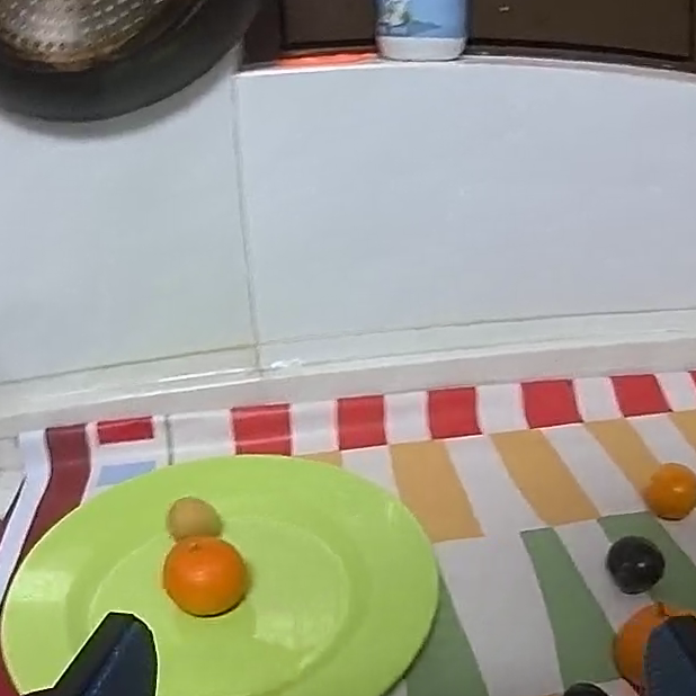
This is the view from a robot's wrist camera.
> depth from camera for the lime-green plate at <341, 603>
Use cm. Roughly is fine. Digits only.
33
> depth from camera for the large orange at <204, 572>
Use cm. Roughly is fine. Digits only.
31
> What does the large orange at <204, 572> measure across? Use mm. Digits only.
41
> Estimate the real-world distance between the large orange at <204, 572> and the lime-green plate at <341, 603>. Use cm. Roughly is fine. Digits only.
7
